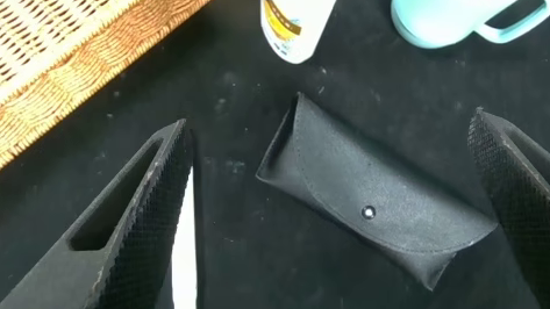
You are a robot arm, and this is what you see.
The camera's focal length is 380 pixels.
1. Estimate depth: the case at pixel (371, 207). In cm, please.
approx. 26.1 cm
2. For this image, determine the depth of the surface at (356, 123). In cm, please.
approx. 30.1 cm
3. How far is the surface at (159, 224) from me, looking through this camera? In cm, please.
approx. 9.7 cm
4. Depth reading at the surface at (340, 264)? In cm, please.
approx. 28.5 cm
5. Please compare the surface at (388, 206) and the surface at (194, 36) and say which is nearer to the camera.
the surface at (388, 206)
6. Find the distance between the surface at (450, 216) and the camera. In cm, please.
approx. 25.9 cm
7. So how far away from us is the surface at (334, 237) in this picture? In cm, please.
approx. 28.8 cm
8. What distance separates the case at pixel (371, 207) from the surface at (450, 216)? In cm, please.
approx. 5.7 cm
